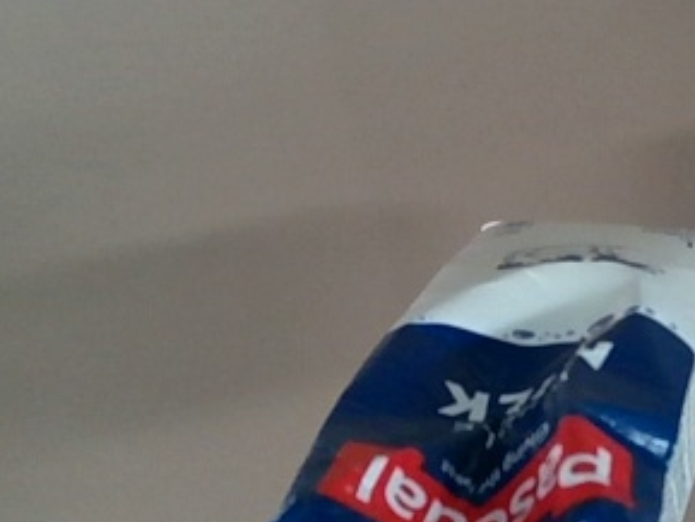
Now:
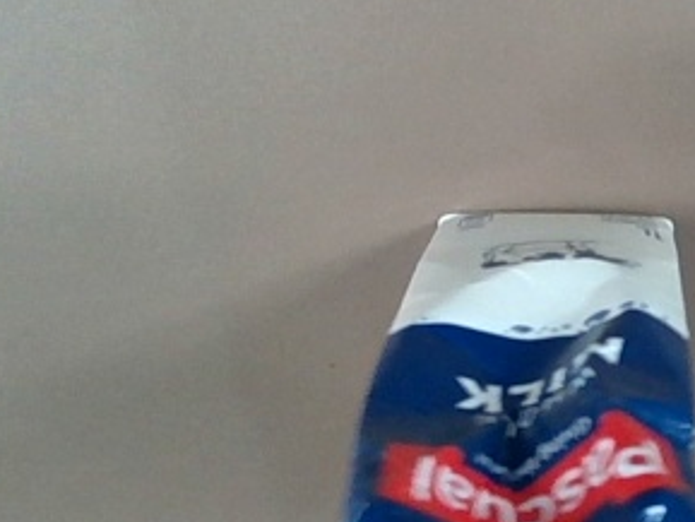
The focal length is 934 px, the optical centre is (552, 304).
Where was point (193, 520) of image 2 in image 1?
[316, 197]
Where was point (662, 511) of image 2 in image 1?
moved
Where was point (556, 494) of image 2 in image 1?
moved
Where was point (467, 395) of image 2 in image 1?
moved
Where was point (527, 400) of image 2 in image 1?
moved
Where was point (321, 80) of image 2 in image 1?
out of view
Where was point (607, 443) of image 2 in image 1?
moved
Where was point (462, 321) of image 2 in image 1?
moved
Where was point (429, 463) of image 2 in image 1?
moved
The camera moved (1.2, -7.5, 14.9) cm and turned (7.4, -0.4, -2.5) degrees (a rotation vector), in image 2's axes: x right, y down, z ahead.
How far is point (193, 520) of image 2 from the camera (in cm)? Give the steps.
In image 1: (316, 197)
Lens distortion: small
Without the rotation = (316, 197) rotated by (-7.4, 0.4, 2.5) degrees = (327, 308)
Disparity in y = 308 - 520 = -212 px
Pixels from centre = 308 - 304 = 4 px
Depth = (focal length * move down - pixels from centre * move ahead) / disparity = (934 * (-7.5) - 4 * 14.9) / (-212) = (-7005 - 59.6) / (-212) = -7064.6 / (-212) = 33.3 cm
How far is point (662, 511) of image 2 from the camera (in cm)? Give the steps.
In image 1: it moved, so can't triangulate
Depth ~ 13.9 cm
